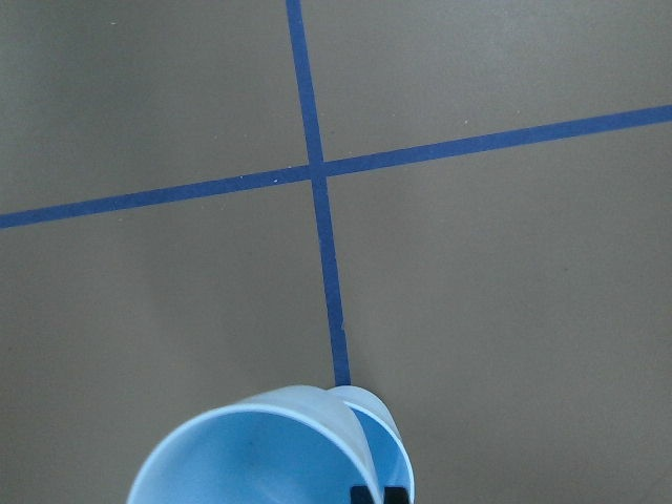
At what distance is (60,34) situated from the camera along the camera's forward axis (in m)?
0.350

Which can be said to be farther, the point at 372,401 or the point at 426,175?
the point at 426,175

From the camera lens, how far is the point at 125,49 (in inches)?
13.47

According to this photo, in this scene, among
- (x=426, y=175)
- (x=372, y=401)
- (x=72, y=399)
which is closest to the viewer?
(x=372, y=401)

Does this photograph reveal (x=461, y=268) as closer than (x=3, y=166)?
Yes

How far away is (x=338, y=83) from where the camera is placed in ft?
1.050

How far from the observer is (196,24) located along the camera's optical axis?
0.336 metres

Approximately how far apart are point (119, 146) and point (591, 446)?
0.362 metres

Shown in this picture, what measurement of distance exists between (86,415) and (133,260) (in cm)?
11.0

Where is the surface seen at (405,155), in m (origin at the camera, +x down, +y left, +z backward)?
(-0.061, -0.045, -0.312)

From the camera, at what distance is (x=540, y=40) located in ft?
0.998

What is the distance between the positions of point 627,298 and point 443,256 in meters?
0.111

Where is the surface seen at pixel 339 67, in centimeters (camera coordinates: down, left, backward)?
(-12.1, -0.2, -32.0)

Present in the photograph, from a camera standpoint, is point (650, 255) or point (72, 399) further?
point (72, 399)

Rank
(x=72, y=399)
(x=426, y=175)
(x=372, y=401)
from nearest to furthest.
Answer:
(x=372, y=401), (x=426, y=175), (x=72, y=399)

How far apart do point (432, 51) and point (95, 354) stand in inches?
11.95

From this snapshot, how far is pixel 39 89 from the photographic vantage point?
0.350 meters

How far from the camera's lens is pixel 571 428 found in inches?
11.42

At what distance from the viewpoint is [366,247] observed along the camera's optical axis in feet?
1.024

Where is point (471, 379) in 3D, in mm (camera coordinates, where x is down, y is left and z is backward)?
(80, -84, -299)

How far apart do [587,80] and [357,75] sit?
143 mm

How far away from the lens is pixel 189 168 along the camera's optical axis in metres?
0.331

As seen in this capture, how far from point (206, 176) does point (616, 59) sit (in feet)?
0.891
